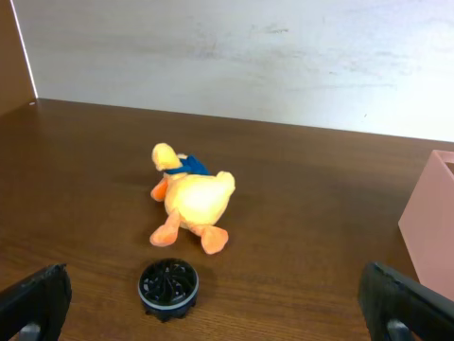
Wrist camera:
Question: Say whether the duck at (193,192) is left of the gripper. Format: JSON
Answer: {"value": true}

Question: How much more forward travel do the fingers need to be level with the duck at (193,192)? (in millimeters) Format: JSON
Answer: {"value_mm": 209}

